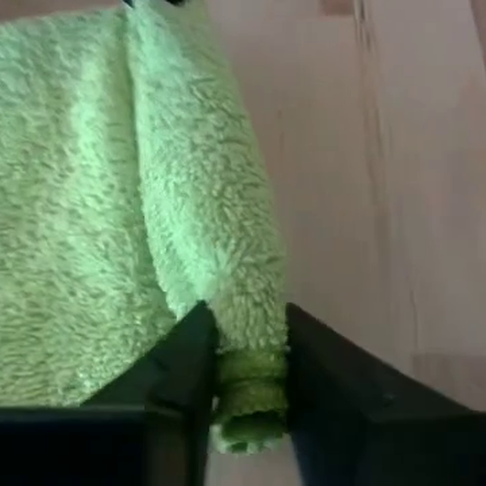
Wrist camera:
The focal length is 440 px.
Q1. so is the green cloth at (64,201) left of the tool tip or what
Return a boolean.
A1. True

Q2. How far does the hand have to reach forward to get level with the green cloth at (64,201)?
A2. 35 millimeters

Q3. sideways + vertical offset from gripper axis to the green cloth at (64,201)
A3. Left 56 millimeters, up 22 millimeters

